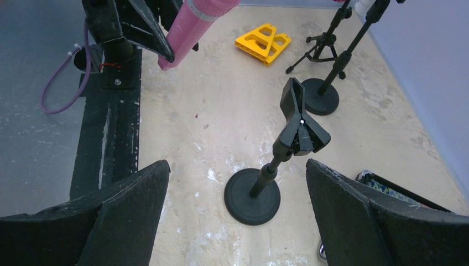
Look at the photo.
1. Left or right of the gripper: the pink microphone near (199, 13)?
left
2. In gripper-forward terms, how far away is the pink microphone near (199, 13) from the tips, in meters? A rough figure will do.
0.15
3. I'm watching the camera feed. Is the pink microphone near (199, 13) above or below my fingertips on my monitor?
above
